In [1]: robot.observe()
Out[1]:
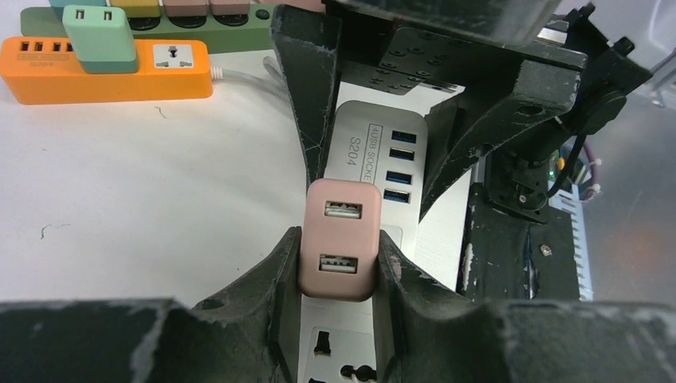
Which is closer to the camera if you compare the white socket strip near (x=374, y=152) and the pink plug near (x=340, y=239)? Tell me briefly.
The pink plug.
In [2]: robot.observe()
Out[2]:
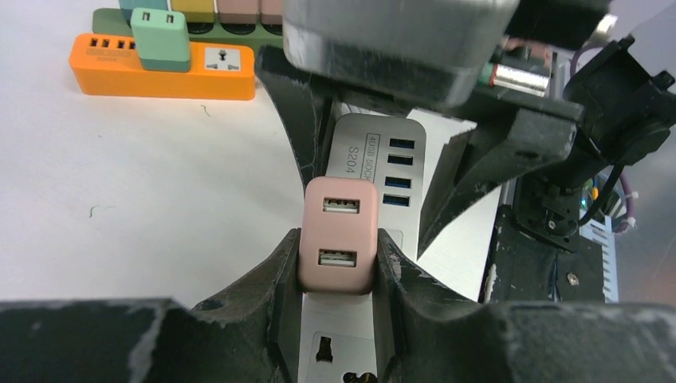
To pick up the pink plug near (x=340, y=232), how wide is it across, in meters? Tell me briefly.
0.025 metres wide.
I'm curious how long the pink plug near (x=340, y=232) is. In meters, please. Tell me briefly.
About 0.038 metres, I think.
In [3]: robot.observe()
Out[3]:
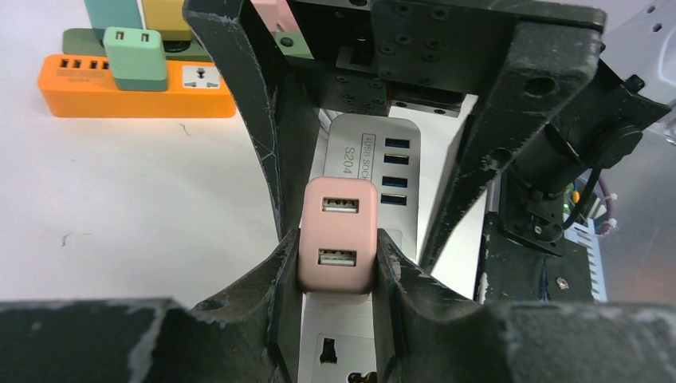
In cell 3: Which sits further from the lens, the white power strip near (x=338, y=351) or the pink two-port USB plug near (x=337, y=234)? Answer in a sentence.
That's the white power strip.
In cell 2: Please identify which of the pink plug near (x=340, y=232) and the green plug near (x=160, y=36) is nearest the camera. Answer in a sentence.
The closer one is the pink plug.
